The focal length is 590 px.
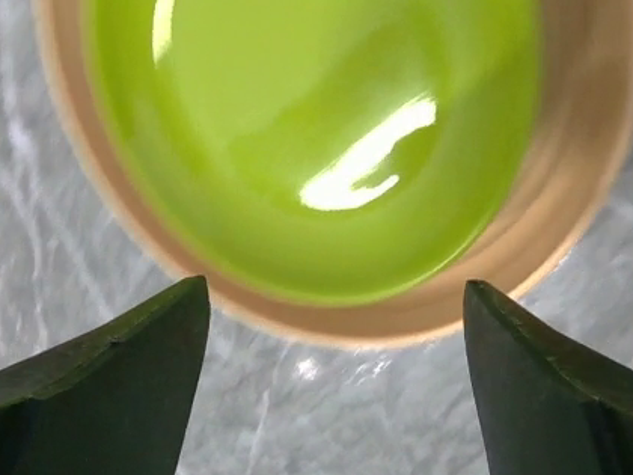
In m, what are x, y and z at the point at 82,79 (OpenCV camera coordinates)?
(-0.086, -0.059, 0.222)

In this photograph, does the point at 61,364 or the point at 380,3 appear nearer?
the point at 61,364

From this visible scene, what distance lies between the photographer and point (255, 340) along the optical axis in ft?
0.902

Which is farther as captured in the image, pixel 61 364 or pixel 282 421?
pixel 282 421

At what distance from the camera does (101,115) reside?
0.742 ft

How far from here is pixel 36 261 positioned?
1.064 feet

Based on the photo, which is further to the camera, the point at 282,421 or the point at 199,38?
the point at 282,421

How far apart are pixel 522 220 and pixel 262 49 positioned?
0.321ft

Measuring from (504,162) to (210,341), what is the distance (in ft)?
0.563

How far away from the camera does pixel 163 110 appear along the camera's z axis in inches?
8.21

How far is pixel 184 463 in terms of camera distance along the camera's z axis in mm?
343

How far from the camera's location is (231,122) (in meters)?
0.200

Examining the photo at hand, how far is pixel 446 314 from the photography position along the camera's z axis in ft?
0.631

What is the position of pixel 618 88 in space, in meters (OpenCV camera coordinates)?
(0.076, -0.038, 0.143)

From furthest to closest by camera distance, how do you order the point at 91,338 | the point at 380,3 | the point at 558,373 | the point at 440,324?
the point at 440,324
the point at 380,3
the point at 91,338
the point at 558,373

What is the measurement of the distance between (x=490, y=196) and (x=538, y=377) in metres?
0.097

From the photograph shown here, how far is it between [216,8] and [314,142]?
0.053 metres

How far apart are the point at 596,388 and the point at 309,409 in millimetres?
212

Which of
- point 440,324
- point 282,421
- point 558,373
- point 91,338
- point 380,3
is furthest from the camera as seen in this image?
point 282,421

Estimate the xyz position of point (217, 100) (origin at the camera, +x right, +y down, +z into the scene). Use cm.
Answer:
(-3.3, -4.6, 19.9)

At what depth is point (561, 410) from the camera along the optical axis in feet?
0.256

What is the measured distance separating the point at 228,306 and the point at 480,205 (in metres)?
0.105

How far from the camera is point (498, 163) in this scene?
0.174 metres
